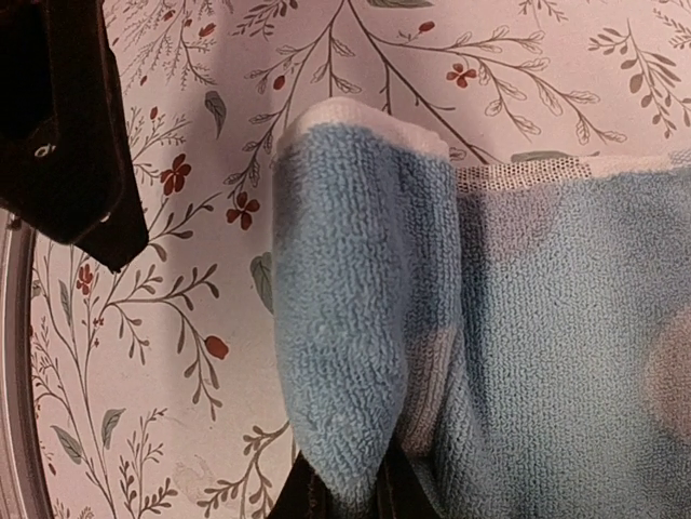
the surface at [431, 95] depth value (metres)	0.131
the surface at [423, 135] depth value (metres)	0.098
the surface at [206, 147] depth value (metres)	0.154
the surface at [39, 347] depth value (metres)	0.163
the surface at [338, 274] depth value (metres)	0.073
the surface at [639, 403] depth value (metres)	0.082
